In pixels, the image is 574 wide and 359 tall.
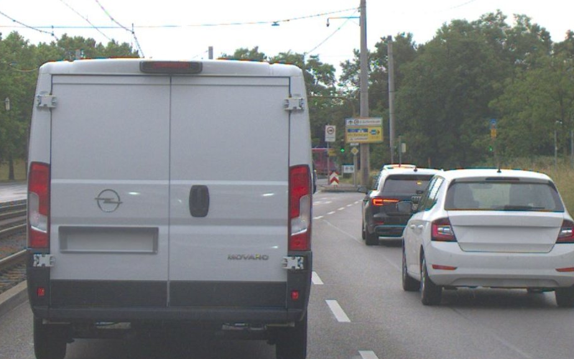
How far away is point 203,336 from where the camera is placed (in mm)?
14276

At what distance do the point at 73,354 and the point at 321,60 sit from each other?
2.65 metres

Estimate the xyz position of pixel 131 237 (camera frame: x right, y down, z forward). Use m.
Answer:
(-1.04, 0.39, 14.22)

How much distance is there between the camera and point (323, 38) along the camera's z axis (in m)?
14.2

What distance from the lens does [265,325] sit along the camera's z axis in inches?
561

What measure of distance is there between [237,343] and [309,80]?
205 cm

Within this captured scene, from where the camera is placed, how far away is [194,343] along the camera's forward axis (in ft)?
49.7

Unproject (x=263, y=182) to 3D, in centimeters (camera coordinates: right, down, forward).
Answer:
(-16, 2, 1431)

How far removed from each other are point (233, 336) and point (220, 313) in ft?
0.74

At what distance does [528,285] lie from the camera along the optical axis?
70.9 ft

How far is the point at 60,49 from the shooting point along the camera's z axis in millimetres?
14276

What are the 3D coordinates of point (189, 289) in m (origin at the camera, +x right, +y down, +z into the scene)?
(-0.65, 0.73, 14.28)

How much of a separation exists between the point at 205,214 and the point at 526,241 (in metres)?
7.87

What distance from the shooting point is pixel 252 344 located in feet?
49.9

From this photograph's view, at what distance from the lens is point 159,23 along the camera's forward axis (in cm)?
1417

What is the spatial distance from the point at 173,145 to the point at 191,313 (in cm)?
113

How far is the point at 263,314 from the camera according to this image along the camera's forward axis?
1430 centimetres

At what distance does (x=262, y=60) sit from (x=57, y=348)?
246cm
